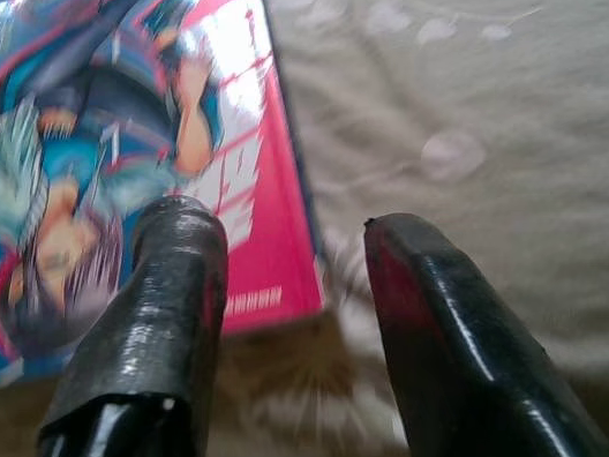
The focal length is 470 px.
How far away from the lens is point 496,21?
0.195m

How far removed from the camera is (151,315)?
0.060m

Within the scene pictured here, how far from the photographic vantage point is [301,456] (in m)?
0.158

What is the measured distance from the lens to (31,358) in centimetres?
15.9

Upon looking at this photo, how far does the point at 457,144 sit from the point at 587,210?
0.048 metres

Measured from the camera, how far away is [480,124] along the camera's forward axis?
17.5 cm

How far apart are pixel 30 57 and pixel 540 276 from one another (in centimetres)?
24.5

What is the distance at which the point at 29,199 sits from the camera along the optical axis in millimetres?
187

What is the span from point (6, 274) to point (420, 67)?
184 mm

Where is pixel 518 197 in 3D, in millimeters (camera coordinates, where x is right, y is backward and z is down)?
(74, -161, -11)

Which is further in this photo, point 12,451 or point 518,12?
point 518,12

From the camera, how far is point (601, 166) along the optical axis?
160 millimetres

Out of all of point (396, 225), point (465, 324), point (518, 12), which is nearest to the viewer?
point (465, 324)

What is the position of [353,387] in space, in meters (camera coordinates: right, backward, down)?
(0.016, -0.156, 0.053)

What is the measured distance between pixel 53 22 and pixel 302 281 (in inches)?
7.64

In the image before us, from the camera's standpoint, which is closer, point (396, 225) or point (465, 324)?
point (465, 324)

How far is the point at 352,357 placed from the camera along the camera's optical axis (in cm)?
15.8

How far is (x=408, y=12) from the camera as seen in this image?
0.207 metres

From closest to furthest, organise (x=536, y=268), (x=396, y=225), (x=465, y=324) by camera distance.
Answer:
(x=465, y=324)
(x=396, y=225)
(x=536, y=268)

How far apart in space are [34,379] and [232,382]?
0.223 feet

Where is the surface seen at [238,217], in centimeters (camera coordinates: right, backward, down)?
(-2.5, -17.1, -0.4)

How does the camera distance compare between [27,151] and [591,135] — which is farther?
[27,151]

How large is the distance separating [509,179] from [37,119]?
0.658 feet
